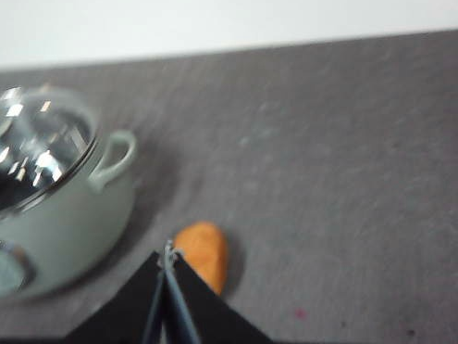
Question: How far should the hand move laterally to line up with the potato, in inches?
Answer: Right by 1.3 in

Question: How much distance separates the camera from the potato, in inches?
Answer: About 15.4 in

